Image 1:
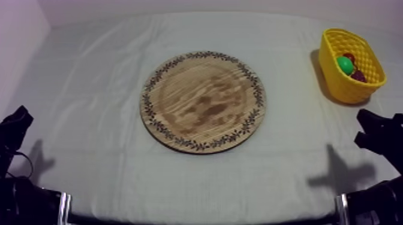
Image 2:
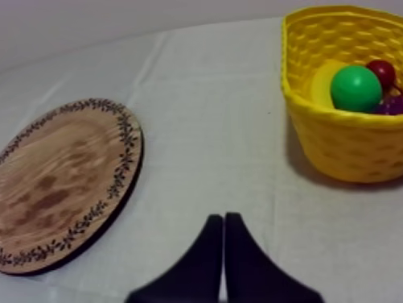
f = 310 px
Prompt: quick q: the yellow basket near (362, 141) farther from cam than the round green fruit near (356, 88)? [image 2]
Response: no

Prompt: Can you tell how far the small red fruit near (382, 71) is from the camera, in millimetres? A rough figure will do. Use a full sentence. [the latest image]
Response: Looking through the camera, the small red fruit near (382, 71) is about 337mm away.

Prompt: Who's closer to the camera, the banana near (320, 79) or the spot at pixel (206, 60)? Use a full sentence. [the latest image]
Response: When the banana near (320, 79) and the spot at pixel (206, 60) are compared by distance to the camera, the closer is the banana near (320, 79).

